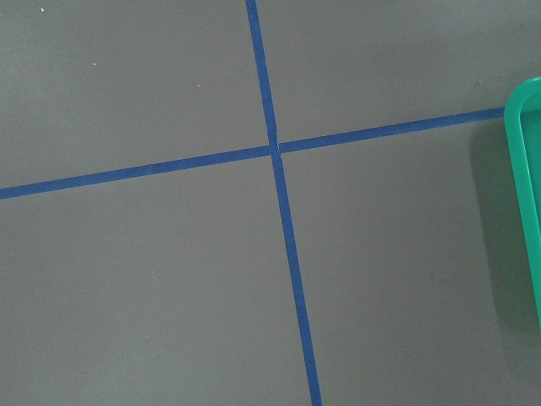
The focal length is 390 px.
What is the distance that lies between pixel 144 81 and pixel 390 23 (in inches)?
9.72

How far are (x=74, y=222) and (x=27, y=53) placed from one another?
0.173 m

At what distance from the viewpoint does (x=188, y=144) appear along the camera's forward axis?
384 mm

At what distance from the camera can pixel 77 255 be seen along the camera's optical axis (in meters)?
0.384

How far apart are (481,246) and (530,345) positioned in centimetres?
10.7

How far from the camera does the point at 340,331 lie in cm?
38.2

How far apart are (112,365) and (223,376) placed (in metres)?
0.110

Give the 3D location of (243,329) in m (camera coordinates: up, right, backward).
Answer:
(-0.122, -0.026, -0.383)

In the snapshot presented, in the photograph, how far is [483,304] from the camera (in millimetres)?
380

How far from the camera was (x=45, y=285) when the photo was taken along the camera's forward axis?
1.262 feet

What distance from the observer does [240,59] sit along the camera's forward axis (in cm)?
38.3

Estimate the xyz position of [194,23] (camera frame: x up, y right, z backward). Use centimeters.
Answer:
(17.8, -7.4, -38.4)

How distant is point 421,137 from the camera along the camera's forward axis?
0.382 metres

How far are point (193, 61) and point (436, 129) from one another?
246mm

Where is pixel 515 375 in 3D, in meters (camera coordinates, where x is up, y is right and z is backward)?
(-0.167, 0.238, -0.379)

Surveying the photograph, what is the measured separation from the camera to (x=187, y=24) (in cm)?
38.4

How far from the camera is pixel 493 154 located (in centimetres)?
38.0

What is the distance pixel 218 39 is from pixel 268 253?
21.5 cm
